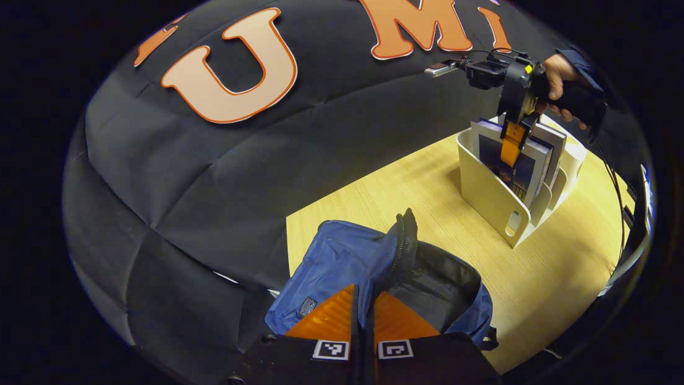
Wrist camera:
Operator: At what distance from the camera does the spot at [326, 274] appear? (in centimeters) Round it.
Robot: I'd say 36 cm.
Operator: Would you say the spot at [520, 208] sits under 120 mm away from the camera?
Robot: no
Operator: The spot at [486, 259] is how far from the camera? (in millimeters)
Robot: That's 312 mm.
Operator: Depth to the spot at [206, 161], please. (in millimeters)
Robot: I'd estimate 449 mm.
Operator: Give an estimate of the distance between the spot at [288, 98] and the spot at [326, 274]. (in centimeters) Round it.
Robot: It comes to 45 cm.
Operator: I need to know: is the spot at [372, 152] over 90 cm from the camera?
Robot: no
